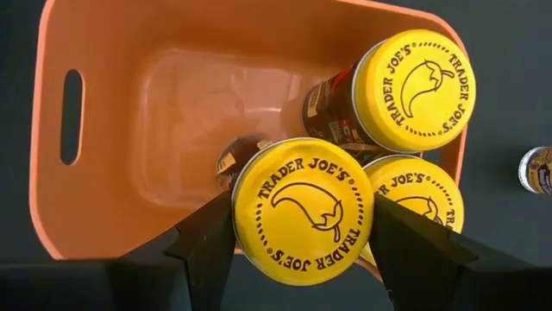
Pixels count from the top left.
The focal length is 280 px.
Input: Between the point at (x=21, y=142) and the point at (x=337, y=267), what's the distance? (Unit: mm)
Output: 223
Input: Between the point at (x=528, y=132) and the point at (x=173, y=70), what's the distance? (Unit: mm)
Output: 301
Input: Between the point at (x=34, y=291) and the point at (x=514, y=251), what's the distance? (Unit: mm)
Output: 334
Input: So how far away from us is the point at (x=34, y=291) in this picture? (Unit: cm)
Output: 3.5
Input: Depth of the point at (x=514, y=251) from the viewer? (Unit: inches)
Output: 9.9
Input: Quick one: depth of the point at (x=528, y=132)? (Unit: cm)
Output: 24.4
